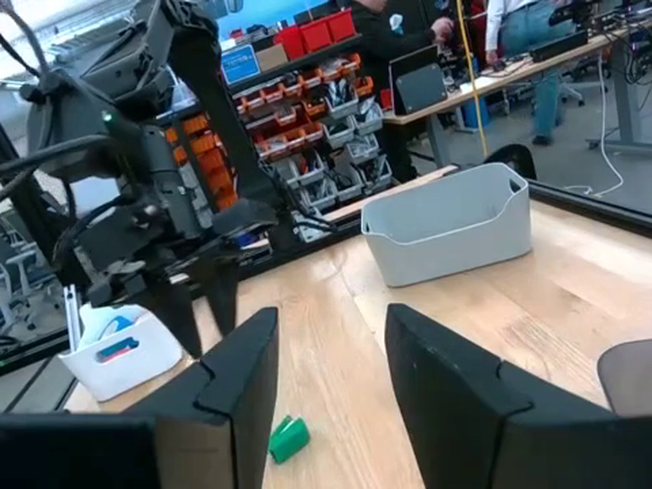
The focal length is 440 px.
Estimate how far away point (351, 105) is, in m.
2.206
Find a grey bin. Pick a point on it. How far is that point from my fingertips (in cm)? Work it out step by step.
Where the fingertips would meet: pixel (331, 322), depth ~ 10.9 cm
Grey bin: pixel (459, 239), depth ~ 50.4 cm
Forward = object depth - fingertip depth = 50.4 - 10.9 = 39.5 cm
Right of the fingertips ~ 18.6 cm
Down from the fingertips ~ -2.7 cm
Straight-line distance = sqrt(forward**2 + right**2 + down**2) = sqrt(39.5**2 + 18.6**2 + (-2.7)**2) = 43.7 cm
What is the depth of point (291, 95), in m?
2.242
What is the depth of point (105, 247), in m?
0.322
